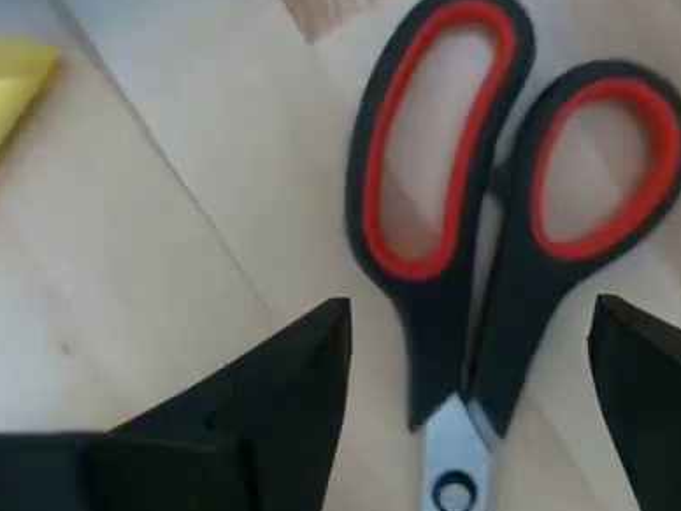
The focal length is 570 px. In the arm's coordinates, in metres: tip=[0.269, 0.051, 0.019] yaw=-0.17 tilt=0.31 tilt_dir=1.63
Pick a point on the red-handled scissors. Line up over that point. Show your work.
Red-handled scissors: pixel (465, 387)
Going straight down, the gripper lands at: (473, 300)
Offset right in the picture ≈ -0.001 m
Offset up in the picture ≈ -0.022 m
Picture right, in the arm's axes = (cos(yaw), sin(yaw)) = (cos(-0.17), sin(-0.17)) = (0.986, -0.169)
Picture up, in the arm's axes = (-sin(yaw), cos(yaw)) = (0.169, 0.986)
Move = offset right × picture right + offset up × picture up = -0.001 × (0.986, -0.169) + (-0.022) × (0.169, 0.986) = (-0.005, -0.022) m
Target = tip + move = (0.269, 0.051) + (-0.005, -0.022) = (0.264, 0.029) m
Distance to move = √((-0.005)² + (-0.022)²) = 0.023 m
Lined up already (within 0.02 m)? 0.023 ≥ 0.02, so no
